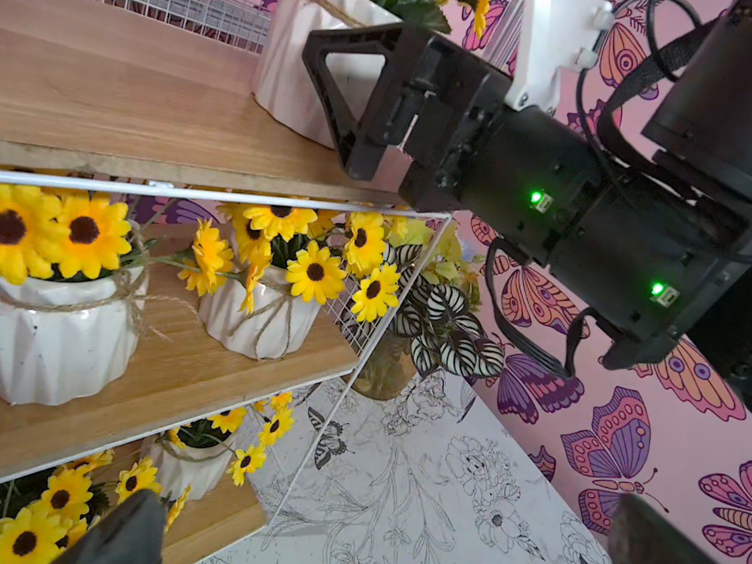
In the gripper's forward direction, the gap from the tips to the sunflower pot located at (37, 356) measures 0.12 m.
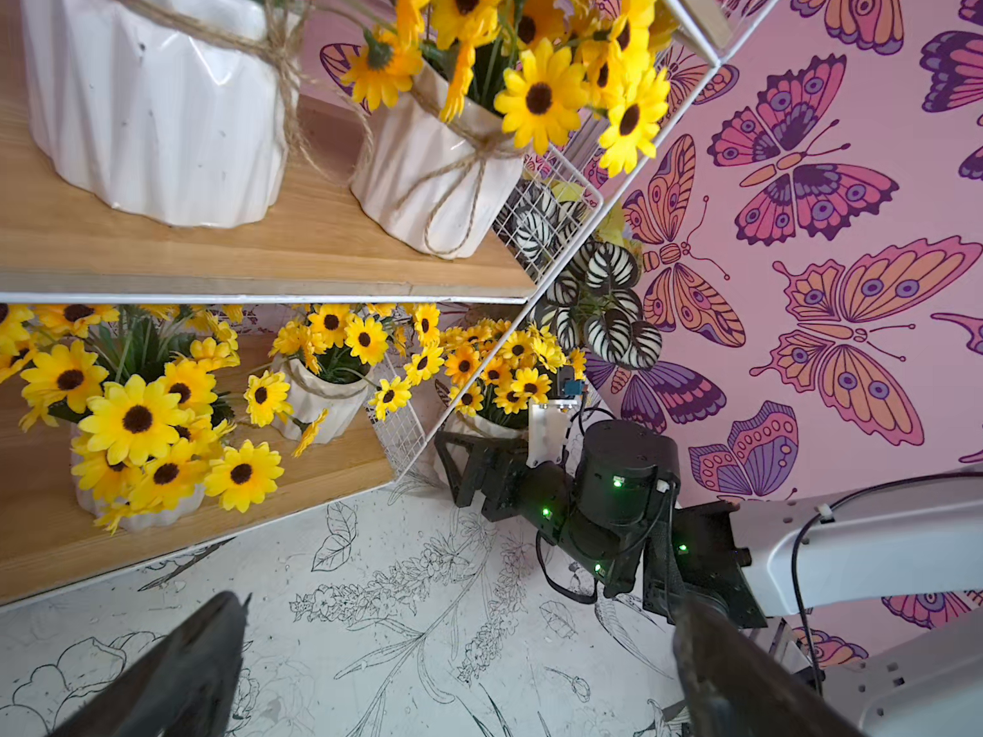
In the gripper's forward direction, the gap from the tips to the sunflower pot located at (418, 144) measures 0.18 m.
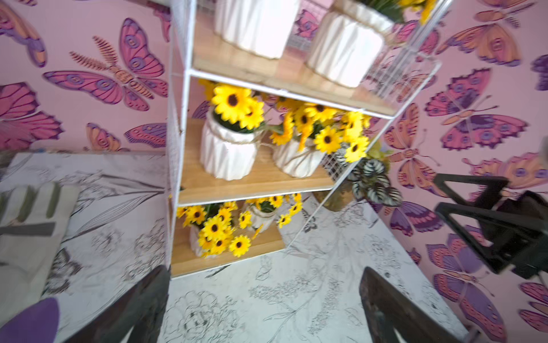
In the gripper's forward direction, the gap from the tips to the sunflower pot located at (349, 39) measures 0.21 m.
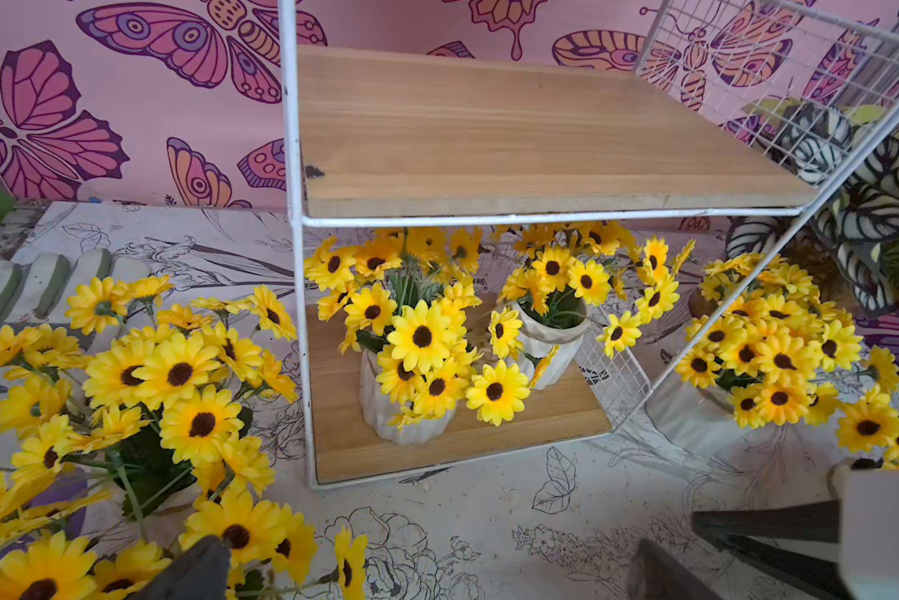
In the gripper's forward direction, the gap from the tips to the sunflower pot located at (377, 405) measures 0.21 m.
